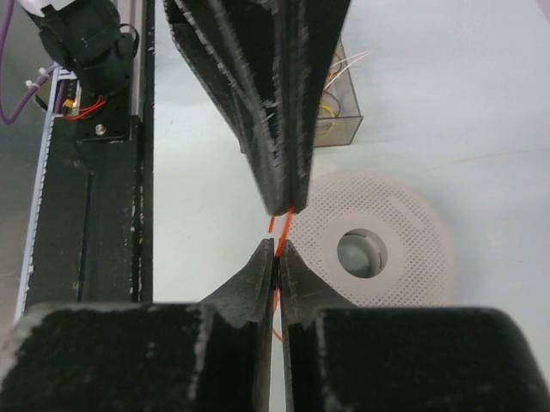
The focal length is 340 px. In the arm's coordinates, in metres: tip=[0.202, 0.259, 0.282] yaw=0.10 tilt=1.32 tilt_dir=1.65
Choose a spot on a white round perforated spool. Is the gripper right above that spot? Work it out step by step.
White round perforated spool: at (348, 201)
Where the gripper would land: (276, 246)
Error right in the picture ≈ 0.094 m
Error up in the picture ≈ 0.119 m
Picture right, in the arm's axes = (cos(yaw), sin(yaw)) = (cos(0.10), sin(0.10)) = (0.995, 0.100)
Picture up, in the arm's axes = (-sin(yaw), cos(yaw)) = (-0.100, 0.995)
Move = error right · picture right + error up · picture up = 0.094 · (0.995, 0.100) + 0.119 · (-0.100, 0.995) = (0.082, 0.128) m
Goal = tip + move = (0.202, 0.259) + (0.082, 0.128) = (0.284, 0.387) m
Distance to move = √(0.082² + 0.128²) = 0.152 m
Lined up (within 0.02 m)? 0.152 ≥ 0.02, so no
